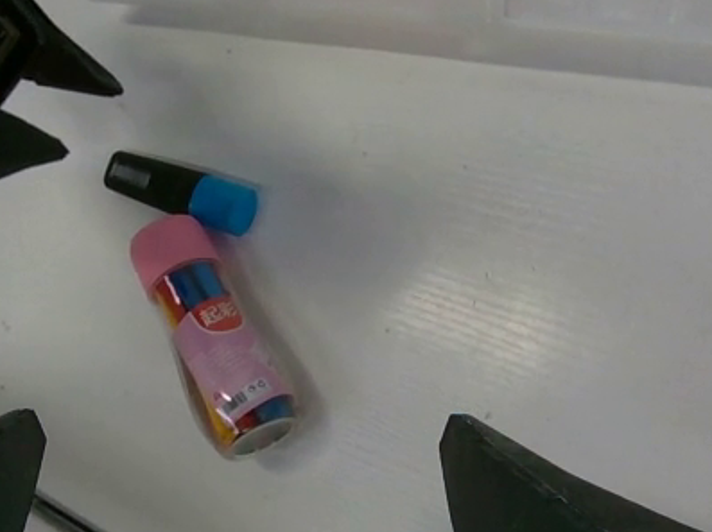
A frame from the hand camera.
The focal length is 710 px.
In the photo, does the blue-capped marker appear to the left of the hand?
yes
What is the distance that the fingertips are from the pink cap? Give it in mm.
219
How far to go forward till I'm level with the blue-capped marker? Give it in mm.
225
